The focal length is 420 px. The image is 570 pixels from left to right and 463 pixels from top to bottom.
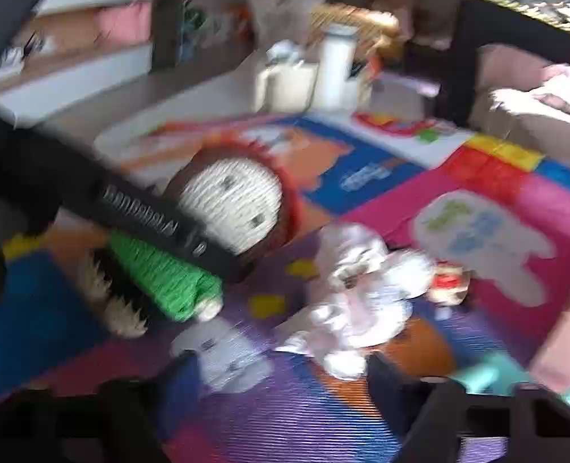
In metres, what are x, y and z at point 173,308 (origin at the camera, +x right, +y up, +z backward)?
(-0.055, -0.038, -0.202)

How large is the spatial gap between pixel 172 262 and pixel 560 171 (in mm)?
503

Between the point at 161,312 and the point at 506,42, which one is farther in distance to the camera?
the point at 506,42

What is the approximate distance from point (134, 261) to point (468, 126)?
86.99 inches

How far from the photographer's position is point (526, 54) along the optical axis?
5.988ft

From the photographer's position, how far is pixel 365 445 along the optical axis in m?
0.173

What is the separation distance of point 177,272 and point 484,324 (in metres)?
0.196

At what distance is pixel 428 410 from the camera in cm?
7.7

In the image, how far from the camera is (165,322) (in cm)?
21.7

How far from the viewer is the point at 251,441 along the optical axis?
0.168 meters

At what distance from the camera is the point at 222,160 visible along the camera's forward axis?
0.773ft

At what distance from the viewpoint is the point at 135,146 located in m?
0.432

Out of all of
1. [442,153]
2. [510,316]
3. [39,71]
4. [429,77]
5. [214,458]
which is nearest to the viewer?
[214,458]

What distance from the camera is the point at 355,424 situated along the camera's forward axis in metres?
0.183

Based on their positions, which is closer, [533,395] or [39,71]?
[533,395]

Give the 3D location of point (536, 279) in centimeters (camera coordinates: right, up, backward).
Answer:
(20.9, -3.6, -30.4)

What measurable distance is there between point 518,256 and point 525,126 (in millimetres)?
1190

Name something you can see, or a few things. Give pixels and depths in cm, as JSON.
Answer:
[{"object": "mat", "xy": [276, 420], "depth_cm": 17.9}, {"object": "white frilly dress", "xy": [359, 296], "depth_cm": 19.9}]
